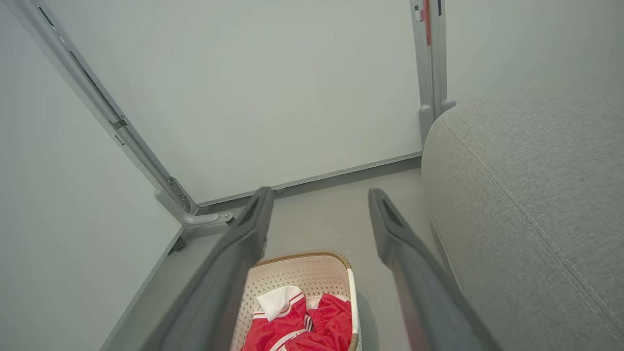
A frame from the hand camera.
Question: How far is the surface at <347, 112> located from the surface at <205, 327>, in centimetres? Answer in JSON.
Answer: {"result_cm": 74.8}

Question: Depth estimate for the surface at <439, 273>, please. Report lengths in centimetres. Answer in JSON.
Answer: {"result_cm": 6.7}

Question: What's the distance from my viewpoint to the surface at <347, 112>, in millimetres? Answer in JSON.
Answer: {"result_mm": 753}

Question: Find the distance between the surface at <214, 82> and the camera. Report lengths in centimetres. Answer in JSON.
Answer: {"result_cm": 72.8}

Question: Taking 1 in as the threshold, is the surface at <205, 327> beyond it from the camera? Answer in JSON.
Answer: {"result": true}

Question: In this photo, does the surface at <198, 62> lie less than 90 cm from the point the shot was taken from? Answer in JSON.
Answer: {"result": true}

